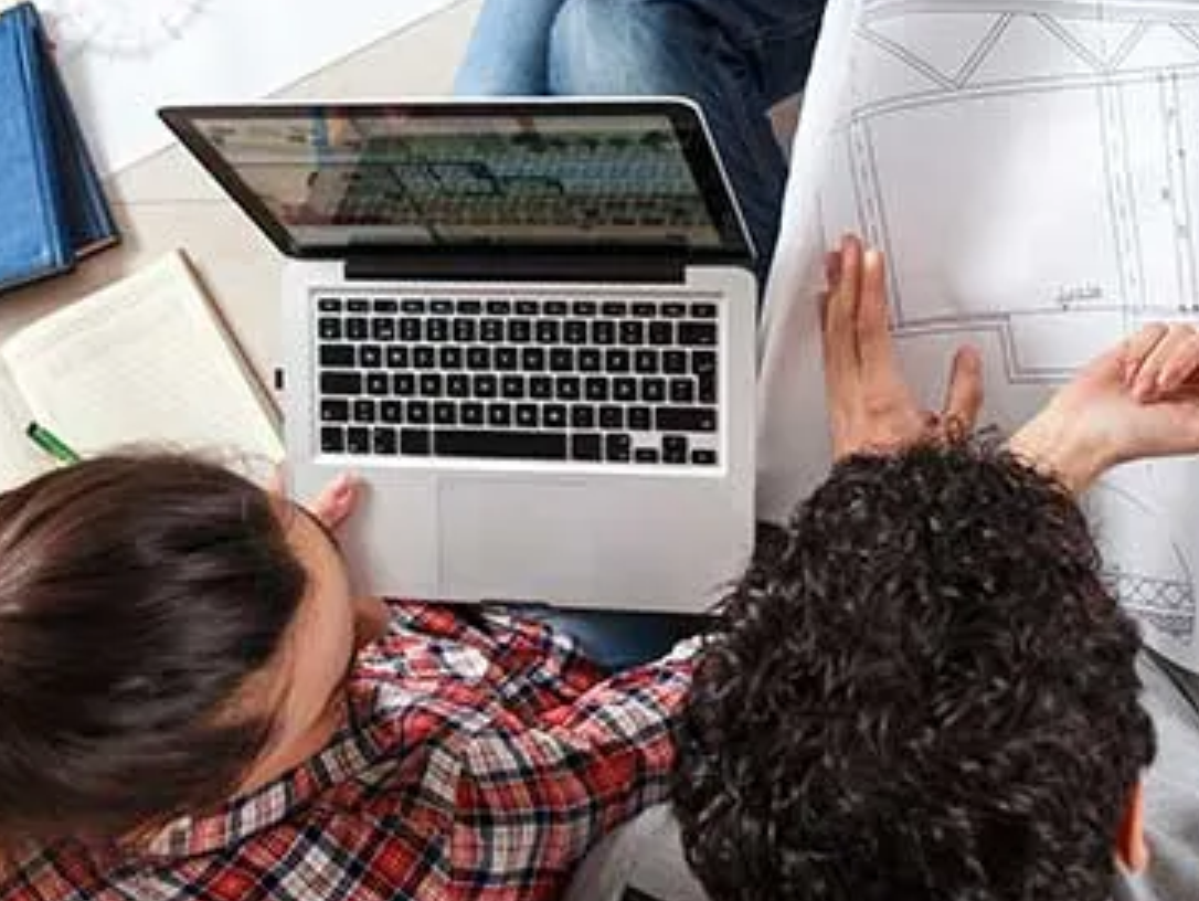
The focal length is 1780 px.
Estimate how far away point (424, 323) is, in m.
1.02
